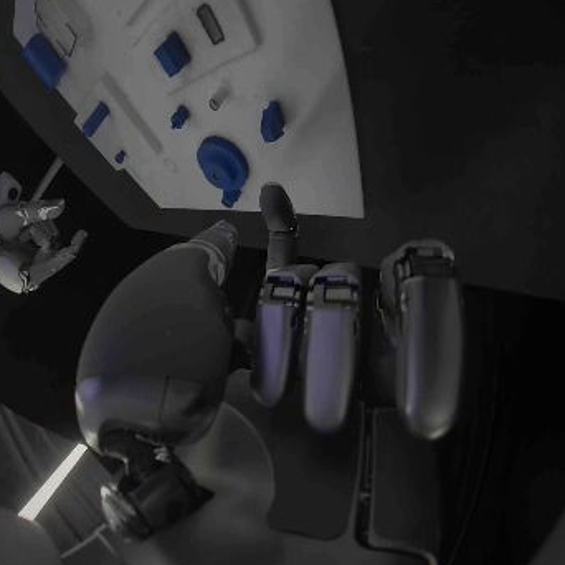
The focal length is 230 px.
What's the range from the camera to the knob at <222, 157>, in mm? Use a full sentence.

The estimated depth of the knob at <222, 157> from the camera is 213 millimeters.

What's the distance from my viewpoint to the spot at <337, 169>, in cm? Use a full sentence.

The camera is separated from the spot at <337, 169> by 19.1 centimeters.

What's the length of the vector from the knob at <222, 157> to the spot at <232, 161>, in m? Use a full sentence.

The vector from the knob at <222, 157> to the spot at <232, 161> has a length of 0.011 meters.

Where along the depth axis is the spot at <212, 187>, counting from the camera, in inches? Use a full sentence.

From the viewpoint of this photo, the spot at <212, 187> is 11.4 inches away.

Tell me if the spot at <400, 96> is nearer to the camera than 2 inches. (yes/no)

no

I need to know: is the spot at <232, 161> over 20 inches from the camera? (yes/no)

no

